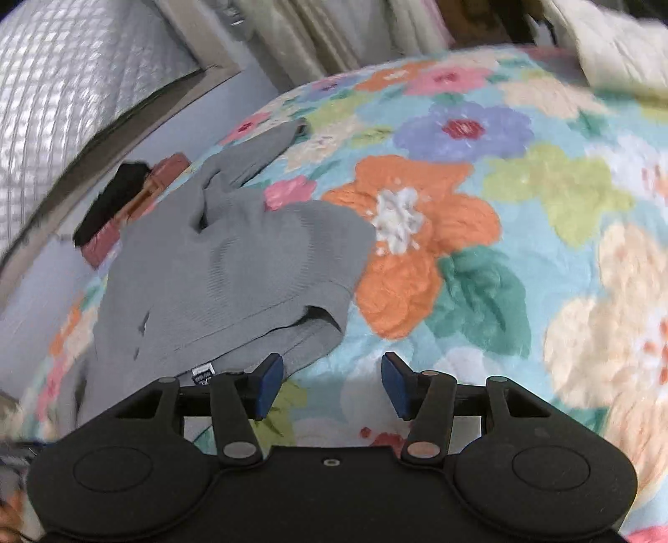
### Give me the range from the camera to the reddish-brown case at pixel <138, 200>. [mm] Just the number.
744

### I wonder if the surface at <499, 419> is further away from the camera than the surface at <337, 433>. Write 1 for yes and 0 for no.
0

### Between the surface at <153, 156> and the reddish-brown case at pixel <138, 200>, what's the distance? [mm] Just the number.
380

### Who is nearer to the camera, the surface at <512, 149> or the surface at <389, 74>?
surface at <512, 149>

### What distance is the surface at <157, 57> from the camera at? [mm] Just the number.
799

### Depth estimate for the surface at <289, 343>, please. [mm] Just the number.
184

